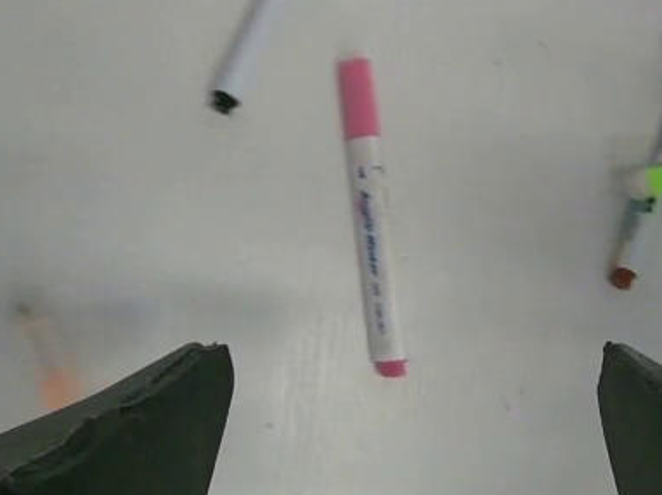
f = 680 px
### Work out whether point (428, 118) or point (122, 397) is the more distant one. Answer in JSON.
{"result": "point (428, 118)"}

### In the actual world, point (447, 210) is how far from point (415, 295)? I need it in mm. Answer in JSON.
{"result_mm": 39}

### Compute the depth of point (574, 350) in camera coordinates. I need it in mm. Answer in JSON.
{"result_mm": 298}

### What's the depth to point (486, 324)? I need it in mm. Answer in JSON.
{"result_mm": 282}

### please estimate depth for point (447, 210)
I need it in mm. Answer in JSON.
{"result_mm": 280}

### If I'm looking through this camera, how far away is point (415, 295)? I need it in mm. Answer in JSON.
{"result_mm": 272}

